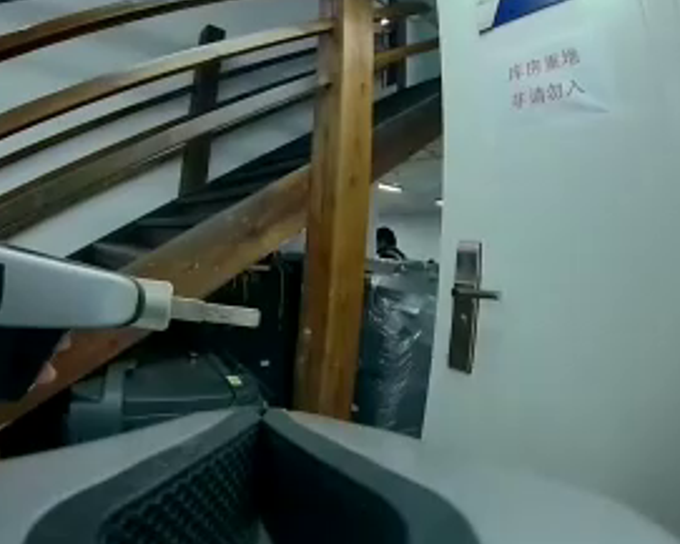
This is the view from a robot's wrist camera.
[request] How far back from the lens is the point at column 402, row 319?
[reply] ~1.75 m
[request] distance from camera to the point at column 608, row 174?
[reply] ~0.75 m
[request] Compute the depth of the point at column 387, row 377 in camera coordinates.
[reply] ~1.75 m
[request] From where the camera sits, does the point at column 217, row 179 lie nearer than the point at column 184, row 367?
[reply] No
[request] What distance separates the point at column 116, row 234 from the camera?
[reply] ~1.95 m
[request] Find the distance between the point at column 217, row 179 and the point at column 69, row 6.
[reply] ~1.58 m
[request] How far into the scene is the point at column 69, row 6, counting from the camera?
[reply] ~1.71 m
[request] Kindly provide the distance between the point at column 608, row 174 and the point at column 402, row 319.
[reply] ~1.12 m
